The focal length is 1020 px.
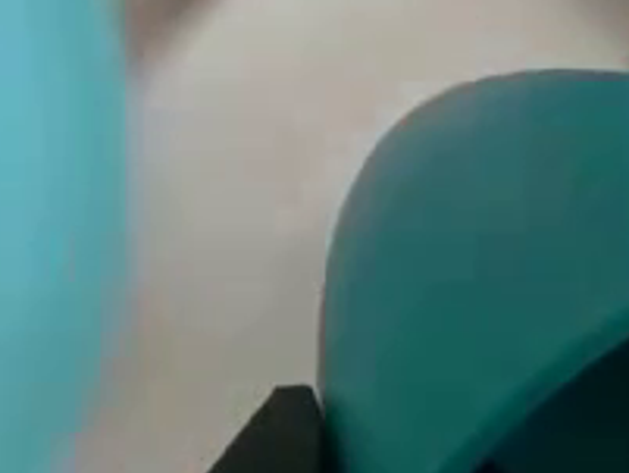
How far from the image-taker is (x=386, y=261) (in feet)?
0.36

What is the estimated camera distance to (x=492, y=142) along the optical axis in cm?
11.6

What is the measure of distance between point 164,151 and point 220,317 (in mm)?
38

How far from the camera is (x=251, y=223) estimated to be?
22.5 centimetres

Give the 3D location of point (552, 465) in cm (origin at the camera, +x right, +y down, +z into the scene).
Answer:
(3.2, 3.1, 13.8)

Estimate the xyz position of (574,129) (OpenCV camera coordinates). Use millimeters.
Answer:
(26, -11, 107)

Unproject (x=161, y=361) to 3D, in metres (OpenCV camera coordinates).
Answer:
(-0.034, 0.027, 0.218)

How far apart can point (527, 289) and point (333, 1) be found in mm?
161

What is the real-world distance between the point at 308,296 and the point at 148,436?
1.87 inches

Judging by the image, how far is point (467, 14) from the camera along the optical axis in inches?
9.59

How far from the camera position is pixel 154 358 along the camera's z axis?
0.714 feet

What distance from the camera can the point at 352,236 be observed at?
13.1 centimetres

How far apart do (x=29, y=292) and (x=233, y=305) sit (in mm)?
45

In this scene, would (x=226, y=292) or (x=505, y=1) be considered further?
(x=505, y=1)

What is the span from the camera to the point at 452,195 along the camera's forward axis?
11.0cm

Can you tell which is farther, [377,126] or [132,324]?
[377,126]

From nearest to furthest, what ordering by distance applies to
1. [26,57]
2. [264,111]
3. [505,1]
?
1. [26,57]
2. [264,111]
3. [505,1]

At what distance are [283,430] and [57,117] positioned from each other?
5.22 inches

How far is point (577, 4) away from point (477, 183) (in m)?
0.16

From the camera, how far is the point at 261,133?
22.5 centimetres

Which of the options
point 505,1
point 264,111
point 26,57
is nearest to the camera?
point 26,57

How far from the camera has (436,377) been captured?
80 millimetres

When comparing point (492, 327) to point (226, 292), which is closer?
point (492, 327)
